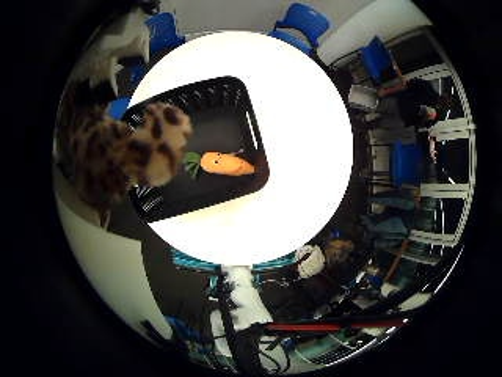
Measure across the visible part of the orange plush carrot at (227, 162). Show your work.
Real span ≈ 5.6 cm
Opposite edges: (226, 175), (228, 154)
Span in pixels = √((228 - 226)² + (175 - 154)²) = 21 px
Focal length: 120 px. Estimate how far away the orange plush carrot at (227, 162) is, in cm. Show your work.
Depth = focal length · real span / span in pixels = 120 · 5.6 / 21 = 32.0 cm
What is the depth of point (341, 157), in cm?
52.5
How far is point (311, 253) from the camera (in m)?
0.976
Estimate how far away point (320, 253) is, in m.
0.992
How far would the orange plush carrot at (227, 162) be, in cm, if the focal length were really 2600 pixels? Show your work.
Depth = focal length · real span / span in pixels = 2600 · 5.6 / 21 = 693.3 cm
